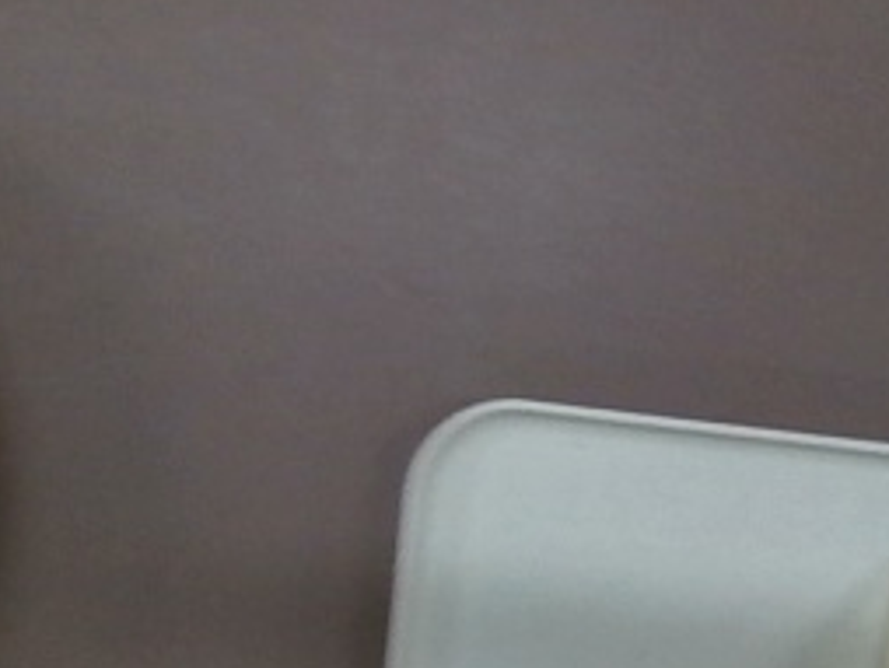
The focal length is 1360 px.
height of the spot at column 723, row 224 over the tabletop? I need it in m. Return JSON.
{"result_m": 0.000}
